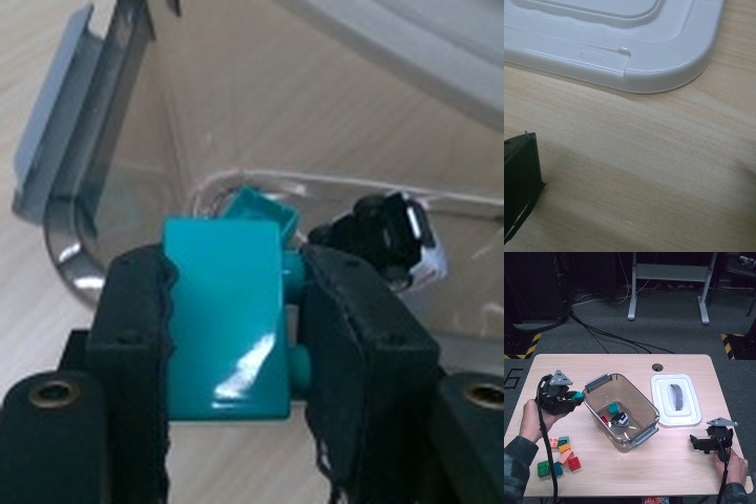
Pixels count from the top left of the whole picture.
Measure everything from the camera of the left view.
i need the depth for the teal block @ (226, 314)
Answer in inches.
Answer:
Approx. 4.1 in.
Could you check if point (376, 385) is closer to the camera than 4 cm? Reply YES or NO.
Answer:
NO.
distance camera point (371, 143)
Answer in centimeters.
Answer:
Approx. 33.5 cm.
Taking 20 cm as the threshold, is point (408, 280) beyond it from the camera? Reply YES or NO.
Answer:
YES.
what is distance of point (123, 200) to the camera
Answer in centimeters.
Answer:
Approx. 23.5 cm.
